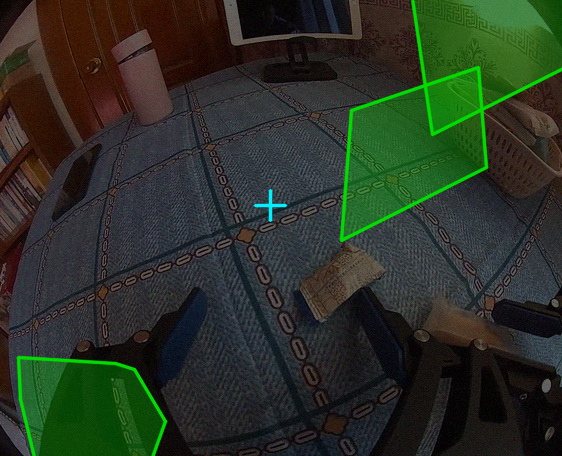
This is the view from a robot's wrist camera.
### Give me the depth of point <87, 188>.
Looking through the camera, point <87, 188> is about 22.2 cm away.

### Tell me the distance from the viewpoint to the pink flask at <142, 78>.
The distance between the lens and the pink flask at <142, 78> is 24.0 cm.

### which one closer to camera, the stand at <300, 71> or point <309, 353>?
Measured from the camera, the closer of the stand at <300, 71> and point <309, 353> is point <309, 353>.

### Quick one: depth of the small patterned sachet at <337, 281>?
Along the camera's viewing axis, the small patterned sachet at <337, 281> is 11.2 cm out.

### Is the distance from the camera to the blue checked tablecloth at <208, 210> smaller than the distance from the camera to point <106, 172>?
yep

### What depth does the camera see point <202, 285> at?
Point <202, 285> sits 13.2 cm from the camera.

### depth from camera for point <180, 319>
The range from the camera to point <180, 319> is 8.4 cm.

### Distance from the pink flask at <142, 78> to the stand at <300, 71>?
The segment joining the stand at <300, 71> and the pink flask at <142, 78> has a length of 27.1 cm.

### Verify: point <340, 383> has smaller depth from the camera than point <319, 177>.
yep

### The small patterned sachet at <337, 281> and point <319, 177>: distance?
The actual distance between the small patterned sachet at <337, 281> and point <319, 177> is close to 9.6 cm.

